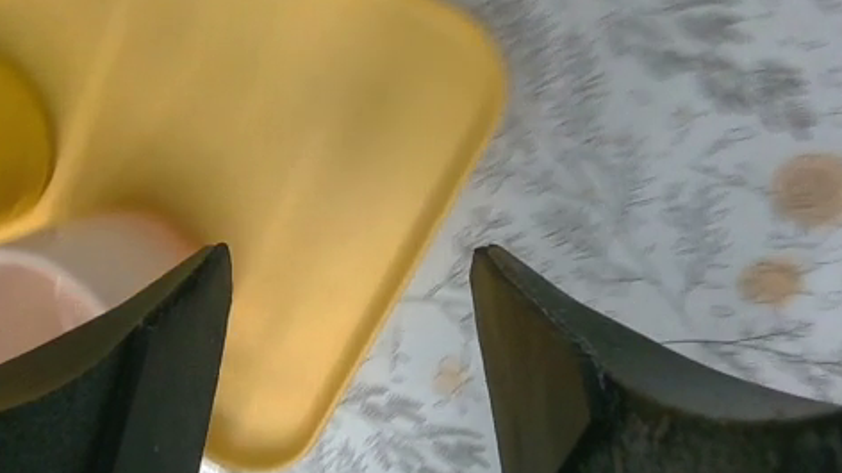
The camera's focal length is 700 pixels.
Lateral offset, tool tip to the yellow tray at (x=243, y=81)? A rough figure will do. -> 0.05 metres to the left
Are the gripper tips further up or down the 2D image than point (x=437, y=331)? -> Up
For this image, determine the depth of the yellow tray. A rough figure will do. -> Approximately 0.29 metres
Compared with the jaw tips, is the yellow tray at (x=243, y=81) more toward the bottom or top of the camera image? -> Top
